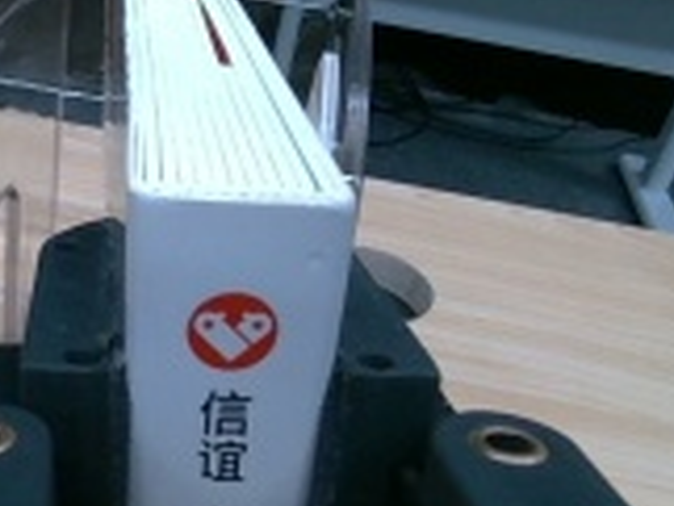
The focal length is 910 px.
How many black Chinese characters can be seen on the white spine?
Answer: There are two black Chinese characters.
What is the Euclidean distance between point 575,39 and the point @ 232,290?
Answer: 176.7 centimetres
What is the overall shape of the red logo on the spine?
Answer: A circle
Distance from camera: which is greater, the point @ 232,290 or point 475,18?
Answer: Point 475,18
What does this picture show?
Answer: A dark gripper is holding a white book with thick pages, its spine facing the camera, with clear plastic panels and a light wooden table behind it.
